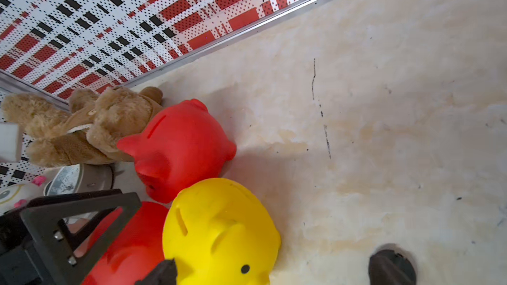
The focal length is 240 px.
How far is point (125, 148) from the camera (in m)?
0.286
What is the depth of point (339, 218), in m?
0.249
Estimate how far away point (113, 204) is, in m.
0.219
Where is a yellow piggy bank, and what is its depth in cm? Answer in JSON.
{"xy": [220, 239], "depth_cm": 18.0}
